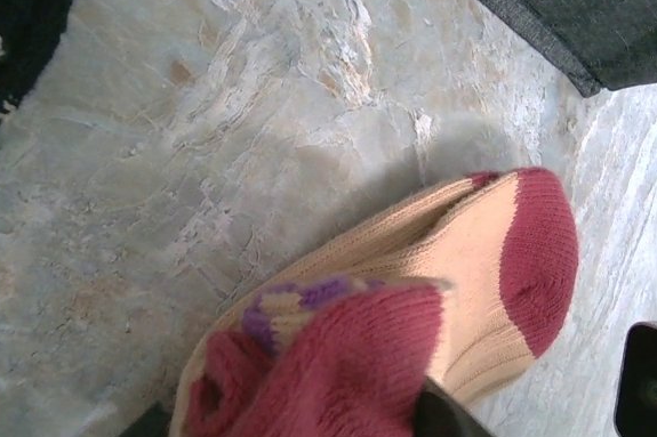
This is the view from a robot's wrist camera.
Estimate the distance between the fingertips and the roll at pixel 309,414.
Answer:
~0.026 meters.
